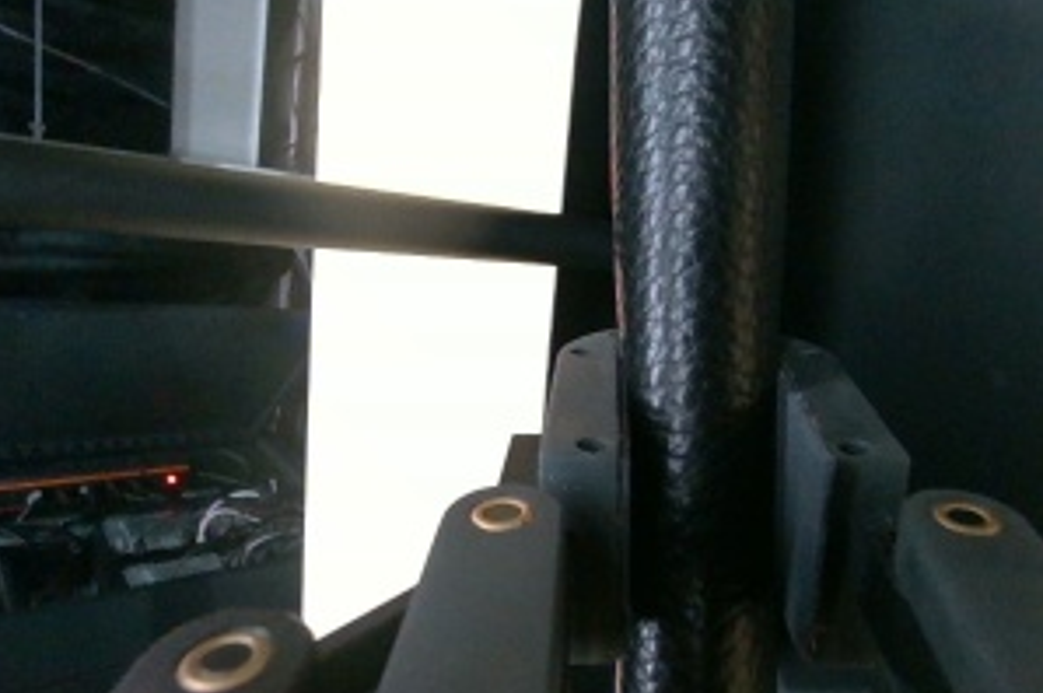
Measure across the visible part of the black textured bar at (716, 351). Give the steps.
Actual size ≈ 1.8 cm
Endpoints: (624, 351), (775, 351)
Size in the image = 775 - 624 = 151 px
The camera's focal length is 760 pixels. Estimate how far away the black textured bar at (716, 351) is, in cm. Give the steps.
Depth = focal length × actual size / size in the image = 760 × 1.8 / 151 = 9.1 cm
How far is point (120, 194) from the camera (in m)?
0.110
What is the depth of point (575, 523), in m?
0.079
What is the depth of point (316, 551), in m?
0.375
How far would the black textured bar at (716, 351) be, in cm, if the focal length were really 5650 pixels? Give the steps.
Depth = focal length × actual size / size in the image = 5650 × 1.8 / 151 = 67.4 cm
